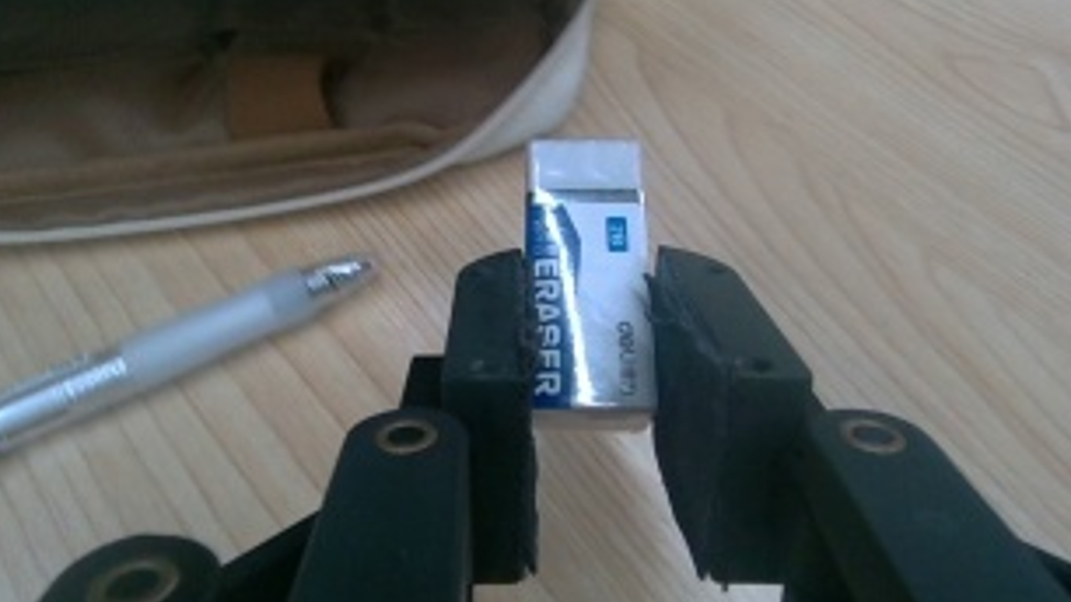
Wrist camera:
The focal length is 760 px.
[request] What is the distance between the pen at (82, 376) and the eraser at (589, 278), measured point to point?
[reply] Approx. 11.5 centimetres
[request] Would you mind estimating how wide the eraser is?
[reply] Approx. 1.3 centimetres
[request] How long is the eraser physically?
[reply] Approx. 3.5 centimetres
